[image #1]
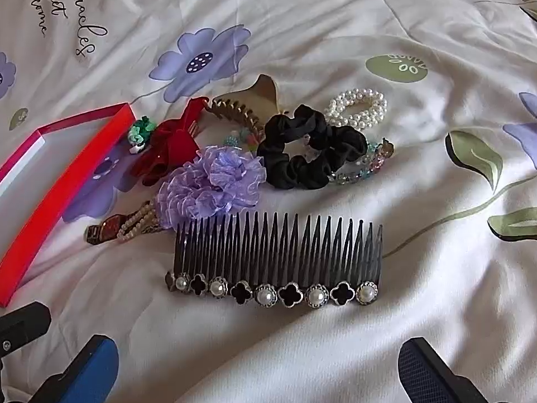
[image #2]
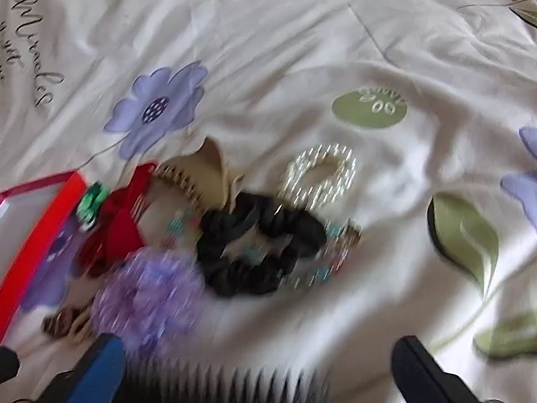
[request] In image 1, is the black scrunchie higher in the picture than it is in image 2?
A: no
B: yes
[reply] B
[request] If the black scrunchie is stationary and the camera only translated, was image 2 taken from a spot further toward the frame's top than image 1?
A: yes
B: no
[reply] A
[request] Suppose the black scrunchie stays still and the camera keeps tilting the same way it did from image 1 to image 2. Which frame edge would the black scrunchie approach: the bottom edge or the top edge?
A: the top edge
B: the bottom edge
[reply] B
